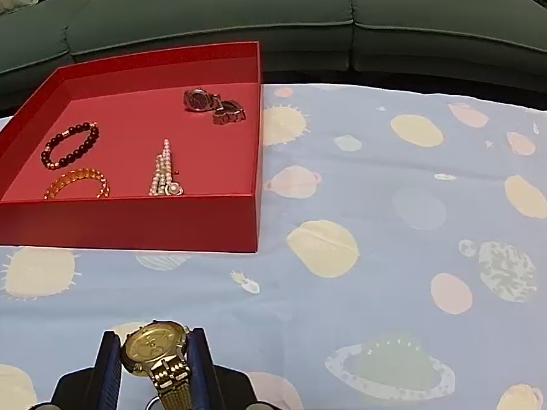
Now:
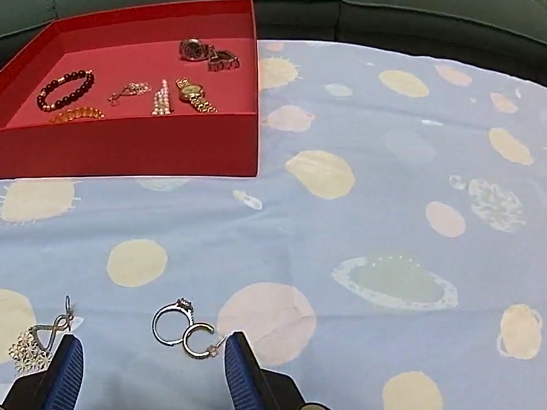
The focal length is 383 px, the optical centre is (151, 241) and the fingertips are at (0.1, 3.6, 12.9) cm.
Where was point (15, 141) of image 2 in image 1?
[15, 210]
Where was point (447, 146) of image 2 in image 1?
[460, 204]
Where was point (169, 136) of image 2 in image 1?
[167, 214]
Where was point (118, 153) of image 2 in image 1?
[116, 230]
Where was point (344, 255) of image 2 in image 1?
[340, 342]
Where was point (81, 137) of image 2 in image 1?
[79, 215]
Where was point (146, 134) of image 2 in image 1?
[144, 213]
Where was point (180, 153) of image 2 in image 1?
[178, 232]
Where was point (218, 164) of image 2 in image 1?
[218, 240]
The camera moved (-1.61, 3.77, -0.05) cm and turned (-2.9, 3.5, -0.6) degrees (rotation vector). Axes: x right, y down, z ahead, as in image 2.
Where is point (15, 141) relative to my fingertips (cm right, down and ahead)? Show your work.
Same point in image 1: (15, 210)
Lens distortion: too large to triangulate
Depth ≈ 25.4 cm
Right of the camera ≈ -9.7 cm
Down from the camera ≈ -7.2 cm
Offset = (right, down, depth) − fingertips = (-9.7, -7.2, 25.4) − (0.1, 3.6, 12.9) = (-9.8, -10.8, 12.5) cm
Between the fingers? no
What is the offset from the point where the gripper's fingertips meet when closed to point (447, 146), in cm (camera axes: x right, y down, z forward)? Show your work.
Same point in image 1: (460, 204)
Lens distortion: too large to triangulate
Depth ≈ 22.2 cm
Right of the camera ≈ 22.7 cm
Down from the camera ≈ -7.3 cm
Offset = (right, down, depth) − fingertips = (22.7, -7.3, 22.2) − (0.1, 3.6, 12.9) = (22.6, -10.9, 9.3) cm
Between the fingers? no
